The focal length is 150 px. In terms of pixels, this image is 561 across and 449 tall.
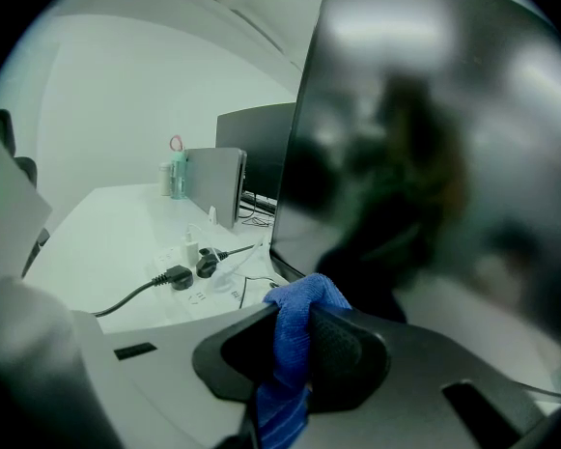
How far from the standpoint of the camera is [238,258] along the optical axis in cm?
32.2

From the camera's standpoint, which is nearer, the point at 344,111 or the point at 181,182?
the point at 344,111

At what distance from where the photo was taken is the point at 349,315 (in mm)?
70

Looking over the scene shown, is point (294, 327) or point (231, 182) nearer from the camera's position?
point (294, 327)

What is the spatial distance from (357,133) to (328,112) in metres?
0.030

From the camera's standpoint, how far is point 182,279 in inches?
7.46

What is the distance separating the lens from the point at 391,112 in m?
0.064

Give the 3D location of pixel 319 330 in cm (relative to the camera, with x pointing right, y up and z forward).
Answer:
(2.4, -6.9, 7.9)

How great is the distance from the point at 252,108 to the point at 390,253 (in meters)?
0.719

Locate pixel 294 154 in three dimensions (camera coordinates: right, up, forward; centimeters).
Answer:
(1.1, 6.1, 12.1)

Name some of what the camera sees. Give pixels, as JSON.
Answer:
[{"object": "dark glossy screen", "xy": [443, 160]}]

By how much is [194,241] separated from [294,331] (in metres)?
0.226

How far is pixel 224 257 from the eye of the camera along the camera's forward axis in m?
0.262

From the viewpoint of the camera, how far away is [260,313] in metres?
0.080

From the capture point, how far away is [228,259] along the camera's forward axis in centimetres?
30.5

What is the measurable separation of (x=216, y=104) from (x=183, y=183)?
129.2 cm

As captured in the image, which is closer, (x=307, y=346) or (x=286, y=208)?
(x=307, y=346)

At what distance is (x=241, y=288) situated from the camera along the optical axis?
8.89 inches
